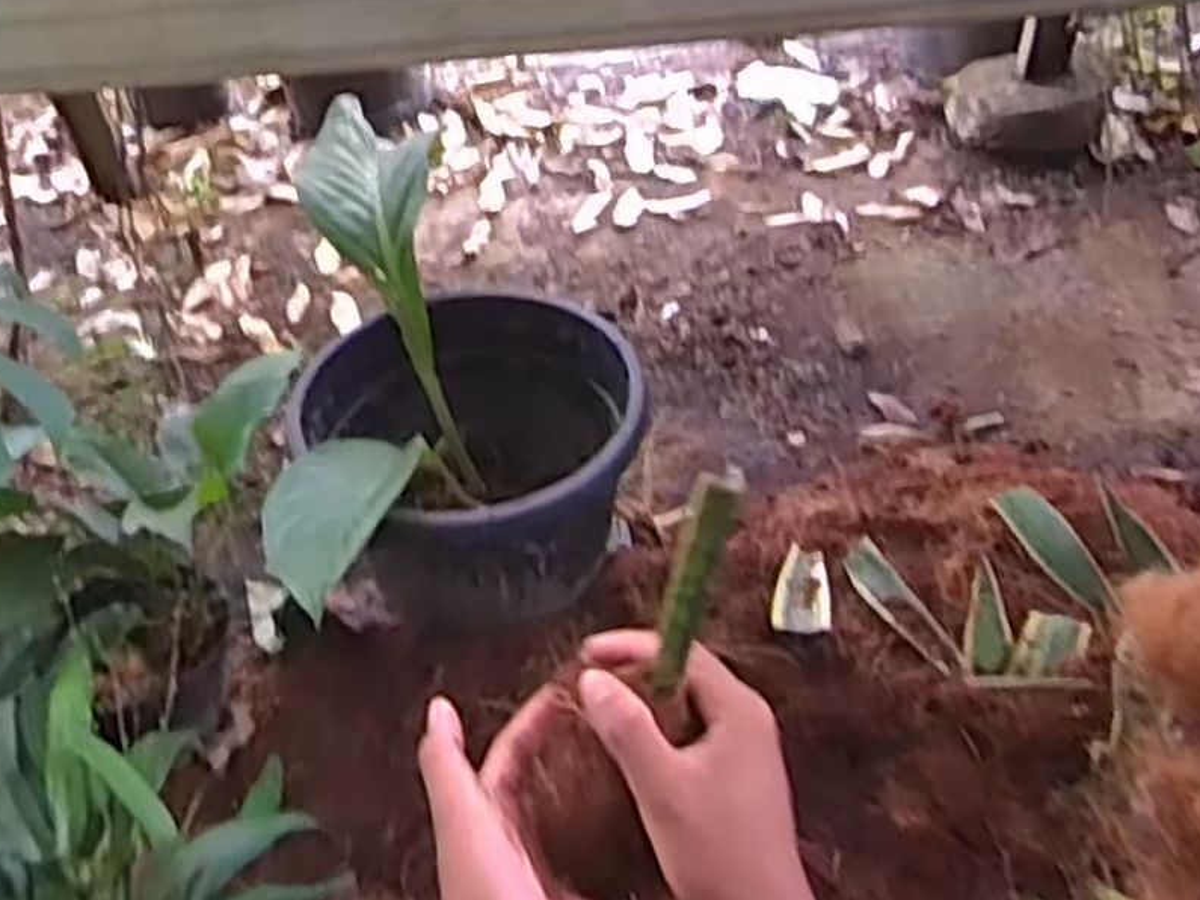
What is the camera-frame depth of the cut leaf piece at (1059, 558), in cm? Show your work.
Edges: (1006, 490), (1108, 608)
True span across the view ≈ 15.4 cm
Span in the image = √((1108 − 1006)² + (608 − 490)²) = 156 px
Focal length ≈ 1160 px
Distance = focal length × true span / span in the image = 1160 × 15.4 / 156 = 114.5 cm
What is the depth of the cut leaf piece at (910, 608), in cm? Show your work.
Edges: (849, 545), (958, 677)
True span across the view ≈ 16.5 cm
Span in the image = √((958 − 849)² + (677 − 545)²) = 171 px
Distance = focal length × true span / span in the image = 1160 × 16.5 / 171 = 111.9 cm
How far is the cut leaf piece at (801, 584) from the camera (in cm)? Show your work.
Edges: (798, 545), (798, 635)
True span across the view ≈ 8.8 cm
Span in the image = 635 − 545 = 90 px
Distance = focal length × true span / span in the image = 1160 × 8.8 / 90 = 113.4 cm
